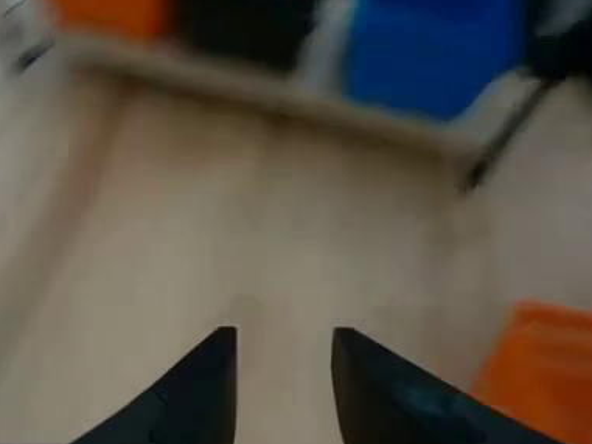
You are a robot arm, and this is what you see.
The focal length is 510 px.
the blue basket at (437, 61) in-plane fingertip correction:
Right by 12.1 centimeters, then up by 7.1 centimeters.
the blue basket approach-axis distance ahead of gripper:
27.7 centimeters.
